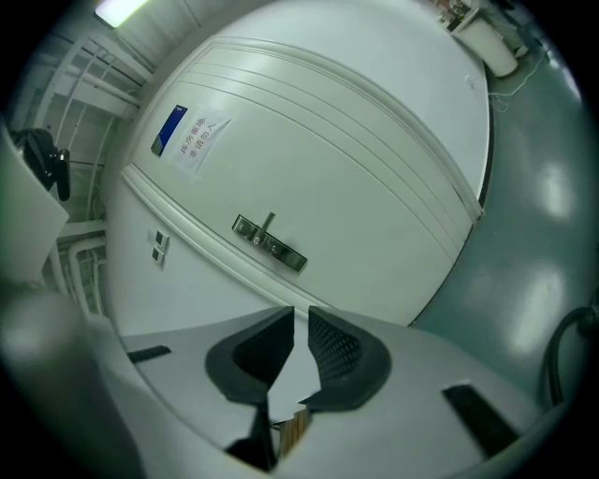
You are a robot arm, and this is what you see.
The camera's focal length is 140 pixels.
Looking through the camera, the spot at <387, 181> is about 49.6 cm away.
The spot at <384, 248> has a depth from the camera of 54.8 cm.
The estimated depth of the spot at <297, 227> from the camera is 53.5 cm.
